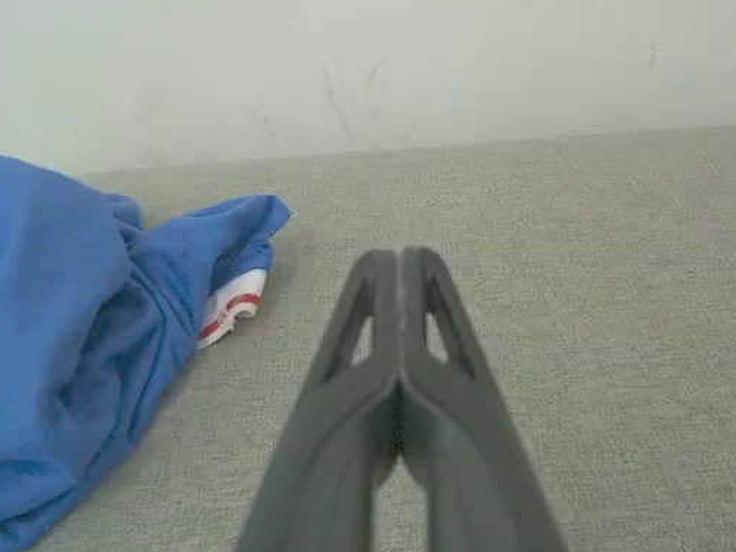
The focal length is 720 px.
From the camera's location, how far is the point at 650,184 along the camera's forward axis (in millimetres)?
385

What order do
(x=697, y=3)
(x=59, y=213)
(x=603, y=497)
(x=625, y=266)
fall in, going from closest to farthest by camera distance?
(x=603, y=497) < (x=59, y=213) < (x=625, y=266) < (x=697, y=3)

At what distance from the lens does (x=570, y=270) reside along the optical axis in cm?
33.0

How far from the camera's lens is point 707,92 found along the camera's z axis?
0.57 meters

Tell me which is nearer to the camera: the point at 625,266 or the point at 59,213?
the point at 59,213

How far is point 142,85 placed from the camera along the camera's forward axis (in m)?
0.58

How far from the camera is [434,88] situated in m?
0.58

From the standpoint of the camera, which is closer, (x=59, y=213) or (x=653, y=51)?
(x=59, y=213)

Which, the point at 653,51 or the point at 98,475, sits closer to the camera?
the point at 98,475

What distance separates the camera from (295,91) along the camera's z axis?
22.93 inches

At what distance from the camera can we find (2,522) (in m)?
0.26

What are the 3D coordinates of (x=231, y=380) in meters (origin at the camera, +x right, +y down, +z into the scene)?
(-0.055, 0.042, 0.304)

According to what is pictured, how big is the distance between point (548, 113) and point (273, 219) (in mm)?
340

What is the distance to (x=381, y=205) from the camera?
0.40m

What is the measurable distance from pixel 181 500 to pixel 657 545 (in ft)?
0.53

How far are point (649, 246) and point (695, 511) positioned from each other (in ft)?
0.47

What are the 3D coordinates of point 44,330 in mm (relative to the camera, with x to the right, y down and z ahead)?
(-107, 18, 251)

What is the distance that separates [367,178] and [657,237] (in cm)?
17.1

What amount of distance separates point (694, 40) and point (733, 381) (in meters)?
0.38

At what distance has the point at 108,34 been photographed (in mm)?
553

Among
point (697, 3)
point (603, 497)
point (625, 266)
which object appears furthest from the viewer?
point (697, 3)

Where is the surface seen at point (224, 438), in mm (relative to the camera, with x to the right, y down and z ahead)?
(-53, 61, 282)

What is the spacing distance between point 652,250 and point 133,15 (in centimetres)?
41.8
